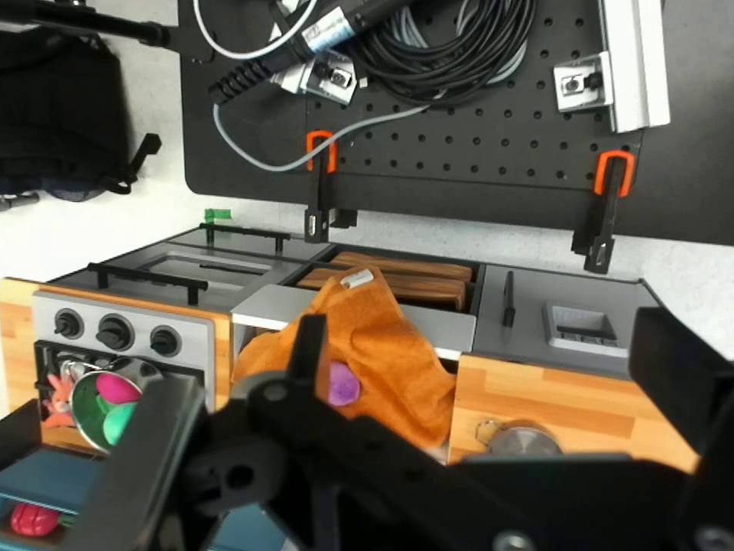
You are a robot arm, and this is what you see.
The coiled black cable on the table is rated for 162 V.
how much deeper in the frame is the surface at 408,285 than the orange towel located at 381,337
Measure in cm.
23.0 cm.
the surface at 644,293 further than 60 cm from cam
Yes.
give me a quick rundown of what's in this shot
A toy-style kitchen set with wood panels and grey tops sits below a black perforated table that has coiled cables and orange-tipped clamps on it. A cloth is draped over the middle of the kitchen, and a metal pot with colourful items hangs at the left by the knobs. Dark gripper parts block much of the bottom of the view, and a black bag lies at the upper left.
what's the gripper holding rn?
Nothing that I can clearly see.
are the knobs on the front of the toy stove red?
No, they're black.
Find the real distance, not the image one, between the surface at 579,346 and the orange towel located at 381,337. Measure in cm.
27.1 cm.
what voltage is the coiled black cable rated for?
It's rated for 162 V.
